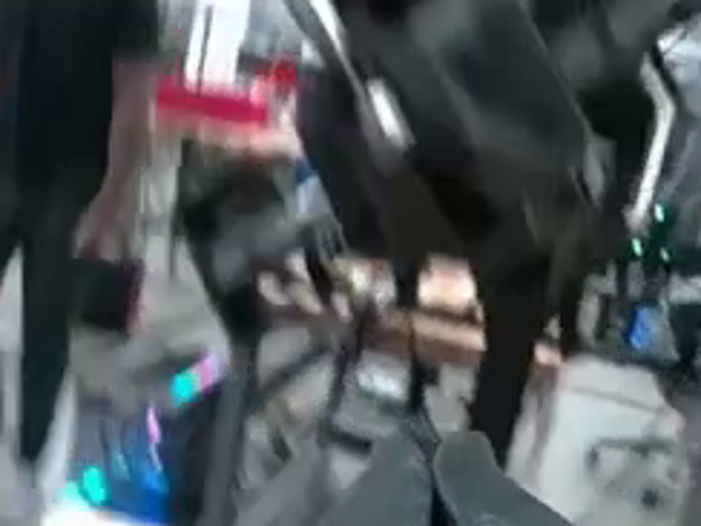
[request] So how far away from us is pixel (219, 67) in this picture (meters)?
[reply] The camera is 4.790 meters from pixel (219, 67).
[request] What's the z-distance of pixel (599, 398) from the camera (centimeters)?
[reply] About 399.7 centimeters from the camera.
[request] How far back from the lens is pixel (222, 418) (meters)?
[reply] Close to 2.256 meters.
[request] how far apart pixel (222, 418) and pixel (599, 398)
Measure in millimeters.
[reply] Just about 2235 millimeters.
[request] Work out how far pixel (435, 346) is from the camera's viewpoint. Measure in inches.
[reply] I'd say 79.2 inches.
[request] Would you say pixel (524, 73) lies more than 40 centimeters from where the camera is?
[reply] no
